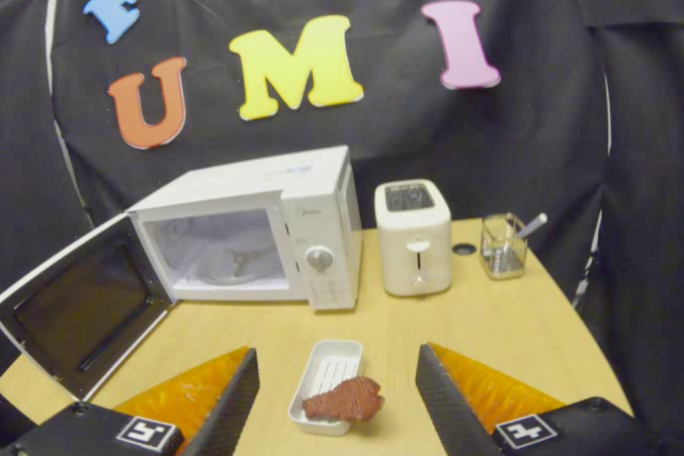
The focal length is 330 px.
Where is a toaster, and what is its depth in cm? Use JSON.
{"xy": [414, 215], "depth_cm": 53.8}
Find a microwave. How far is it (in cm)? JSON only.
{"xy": [243, 234], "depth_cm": 79.0}
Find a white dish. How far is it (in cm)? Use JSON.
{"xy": [333, 367], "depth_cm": 42.5}
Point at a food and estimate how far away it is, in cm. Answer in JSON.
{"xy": [350, 402], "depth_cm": 30.1}
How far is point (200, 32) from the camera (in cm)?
80.2
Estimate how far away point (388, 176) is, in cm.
92.3
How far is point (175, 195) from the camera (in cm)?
59.2
